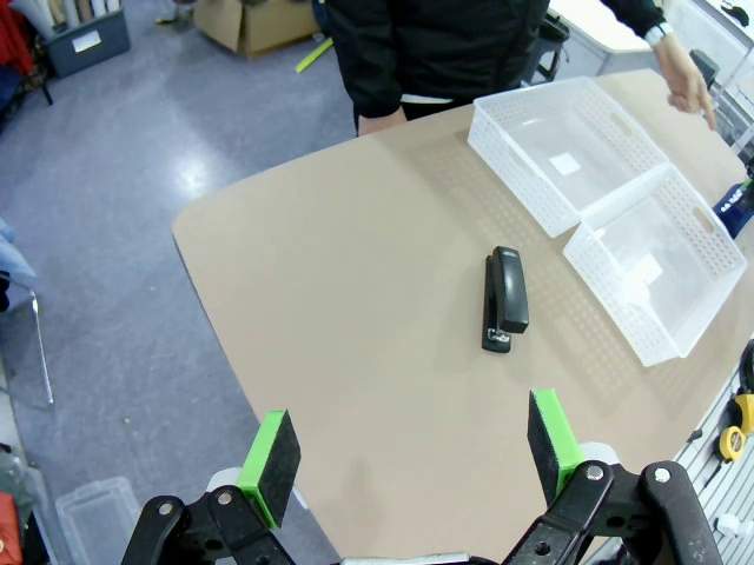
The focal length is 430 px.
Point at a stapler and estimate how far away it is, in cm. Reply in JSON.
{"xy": [507, 298], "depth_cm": 42.7}
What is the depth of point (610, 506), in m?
0.088
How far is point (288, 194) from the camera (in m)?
0.514
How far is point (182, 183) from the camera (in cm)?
158.9
